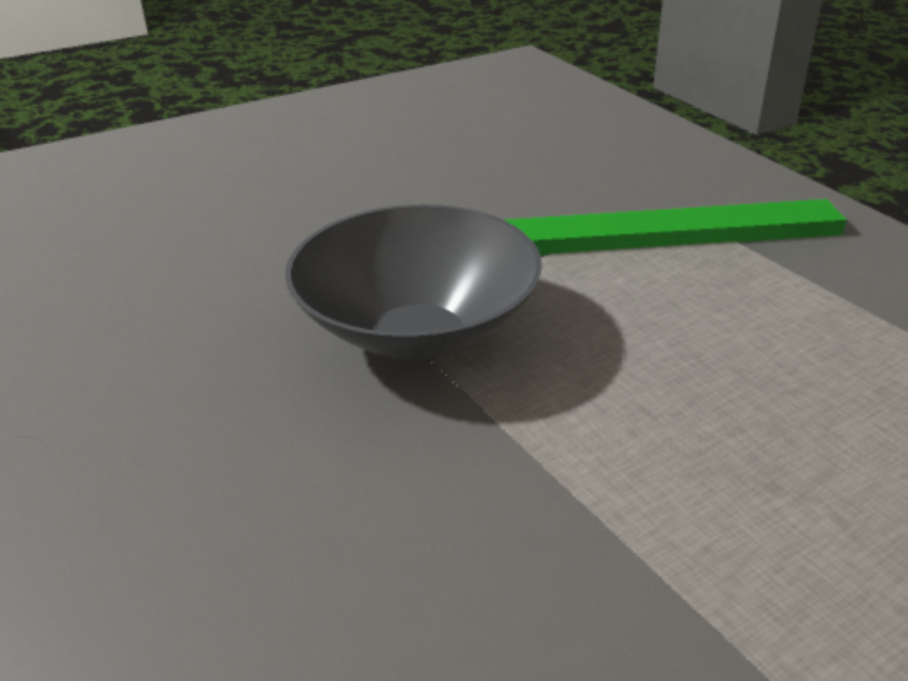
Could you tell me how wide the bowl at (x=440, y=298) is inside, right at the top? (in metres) Around 0.141 m.
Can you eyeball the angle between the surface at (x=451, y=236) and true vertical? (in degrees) Around 38°.
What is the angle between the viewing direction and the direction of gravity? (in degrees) Around 55°.
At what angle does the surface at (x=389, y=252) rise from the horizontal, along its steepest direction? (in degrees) Around 47°.
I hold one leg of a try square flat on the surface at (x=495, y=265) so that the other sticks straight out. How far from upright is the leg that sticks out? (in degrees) Around 48°.
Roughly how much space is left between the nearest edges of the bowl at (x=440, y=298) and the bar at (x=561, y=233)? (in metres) Around 0.031 m.
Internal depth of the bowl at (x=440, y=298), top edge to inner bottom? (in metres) Around 0.048 m.
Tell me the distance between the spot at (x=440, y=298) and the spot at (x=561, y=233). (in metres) Around 0.111 m.
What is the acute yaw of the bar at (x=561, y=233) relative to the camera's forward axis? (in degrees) Around 86°.
